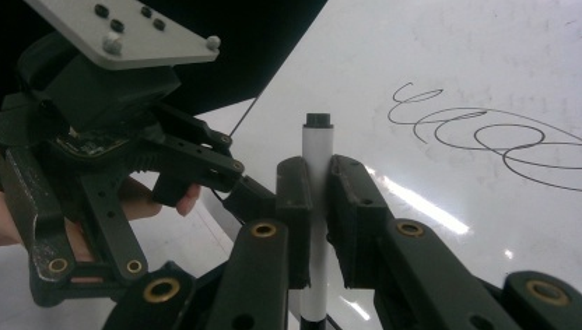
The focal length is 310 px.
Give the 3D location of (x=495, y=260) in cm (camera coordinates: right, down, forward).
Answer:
(11.8, 5.5, 17.4)

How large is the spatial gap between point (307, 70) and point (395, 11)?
99mm

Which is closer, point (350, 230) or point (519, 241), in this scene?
point (350, 230)

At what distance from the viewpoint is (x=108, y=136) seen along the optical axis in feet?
0.436

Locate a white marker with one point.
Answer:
(318, 207)

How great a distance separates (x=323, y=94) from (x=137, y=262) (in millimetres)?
227

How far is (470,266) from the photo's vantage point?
0.587 ft

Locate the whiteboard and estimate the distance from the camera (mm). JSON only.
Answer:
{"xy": [449, 60], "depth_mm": 237}

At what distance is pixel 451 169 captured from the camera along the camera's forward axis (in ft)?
0.675

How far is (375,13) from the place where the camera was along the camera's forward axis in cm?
29.8

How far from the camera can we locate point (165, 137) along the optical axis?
0.519 feet

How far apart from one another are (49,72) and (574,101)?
0.892ft

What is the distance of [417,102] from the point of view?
238 millimetres

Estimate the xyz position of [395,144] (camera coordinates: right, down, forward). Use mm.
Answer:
(80, -16, 234)

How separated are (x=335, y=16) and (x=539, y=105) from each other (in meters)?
0.214

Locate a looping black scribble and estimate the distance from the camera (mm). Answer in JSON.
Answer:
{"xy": [483, 134], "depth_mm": 203}

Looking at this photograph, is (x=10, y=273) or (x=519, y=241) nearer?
(x=519, y=241)

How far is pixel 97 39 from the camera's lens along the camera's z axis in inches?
3.68

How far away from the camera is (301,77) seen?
0.320 m
